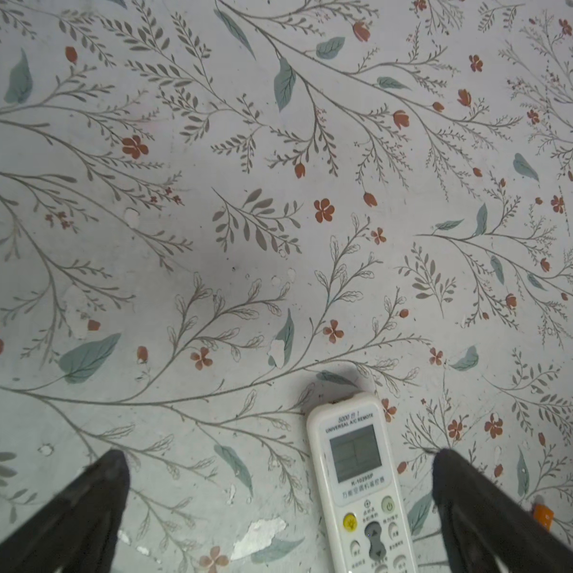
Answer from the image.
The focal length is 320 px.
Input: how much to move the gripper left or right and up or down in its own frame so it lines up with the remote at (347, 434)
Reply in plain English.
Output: In the tool frame, pointing the fingers straight at the remote at (347, 434) calls for a shift of 1.6 inches right and 2.7 inches down.
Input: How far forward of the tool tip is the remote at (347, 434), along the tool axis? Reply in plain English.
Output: In the pointing direction, the distance still to close between the jaws and the remote is 2.7 inches.
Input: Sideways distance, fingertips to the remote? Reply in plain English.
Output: I need to move sideways to line up with the remote, and the move is 1.6 inches right.
